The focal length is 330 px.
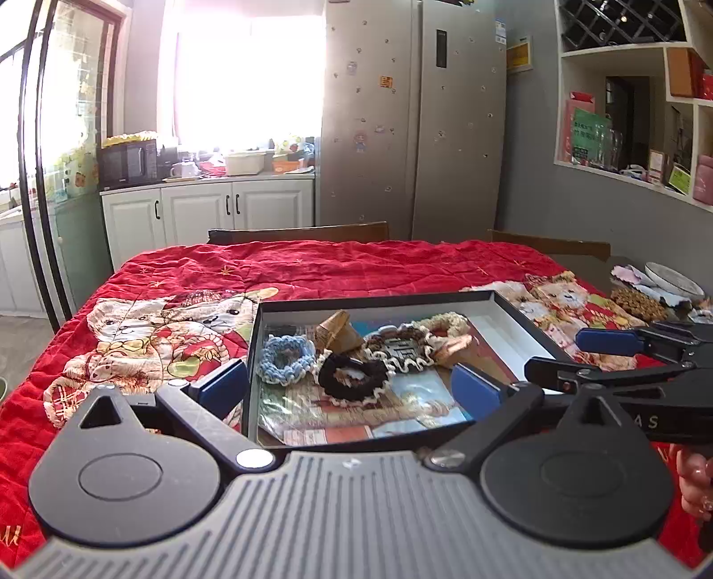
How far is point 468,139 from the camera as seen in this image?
4.659 ft

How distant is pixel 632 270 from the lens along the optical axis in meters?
0.64

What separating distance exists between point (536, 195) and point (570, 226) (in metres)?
0.26

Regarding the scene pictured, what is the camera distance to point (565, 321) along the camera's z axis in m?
0.43

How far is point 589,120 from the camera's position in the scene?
958 millimetres

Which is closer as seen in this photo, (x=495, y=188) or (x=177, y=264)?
(x=177, y=264)

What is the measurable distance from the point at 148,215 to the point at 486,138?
1.91 metres

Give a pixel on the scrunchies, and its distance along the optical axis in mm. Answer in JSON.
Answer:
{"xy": [285, 359], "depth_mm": 326}

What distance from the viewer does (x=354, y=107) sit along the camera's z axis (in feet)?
4.27

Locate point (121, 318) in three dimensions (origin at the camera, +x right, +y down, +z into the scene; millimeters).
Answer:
(-334, 51, 394)

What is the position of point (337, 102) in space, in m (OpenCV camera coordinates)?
(-0.069, -0.782, 1.282)

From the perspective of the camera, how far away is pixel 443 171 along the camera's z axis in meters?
1.47

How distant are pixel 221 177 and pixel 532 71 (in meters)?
1.76

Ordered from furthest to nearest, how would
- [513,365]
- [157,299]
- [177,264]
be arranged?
1. [177,264]
2. [157,299]
3. [513,365]

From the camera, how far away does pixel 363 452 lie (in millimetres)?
208

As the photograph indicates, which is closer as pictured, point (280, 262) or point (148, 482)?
point (148, 482)

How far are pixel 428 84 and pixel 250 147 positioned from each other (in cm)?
121.7

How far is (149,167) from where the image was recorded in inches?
61.94
